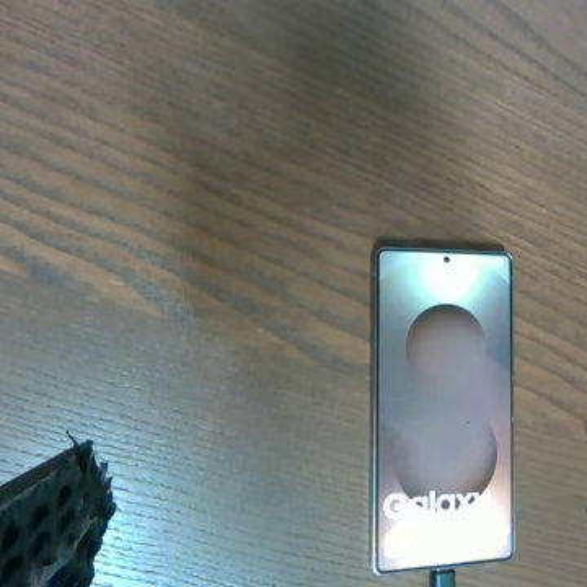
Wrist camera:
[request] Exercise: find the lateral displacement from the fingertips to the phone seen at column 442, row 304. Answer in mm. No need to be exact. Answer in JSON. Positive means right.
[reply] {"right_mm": 52}
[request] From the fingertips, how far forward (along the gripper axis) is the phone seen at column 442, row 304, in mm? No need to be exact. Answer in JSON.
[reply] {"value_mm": 172}
